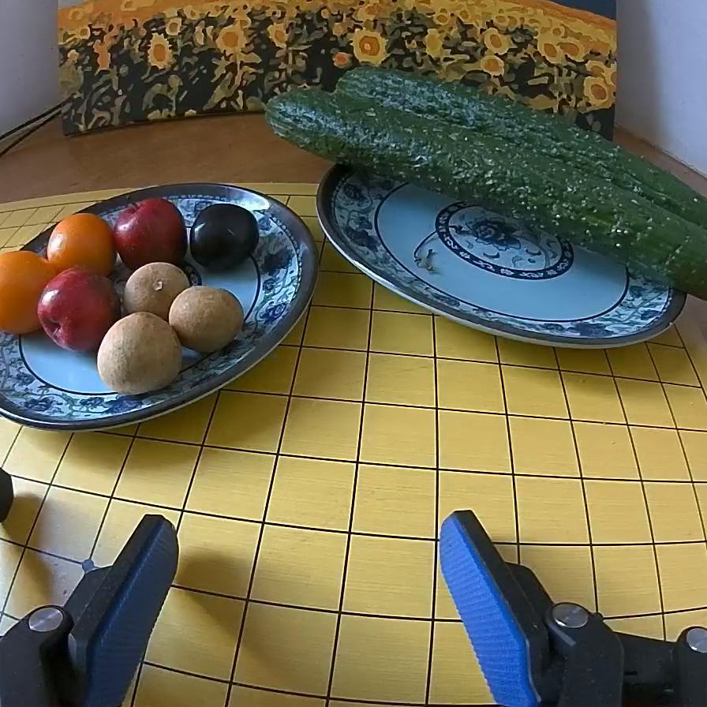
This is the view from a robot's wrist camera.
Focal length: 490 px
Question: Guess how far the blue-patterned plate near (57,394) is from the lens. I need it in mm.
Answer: 154

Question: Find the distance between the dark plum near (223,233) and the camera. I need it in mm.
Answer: 180

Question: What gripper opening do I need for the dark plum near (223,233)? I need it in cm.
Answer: 2.8

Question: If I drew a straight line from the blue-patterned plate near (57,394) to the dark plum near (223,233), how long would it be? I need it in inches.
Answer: 3.4

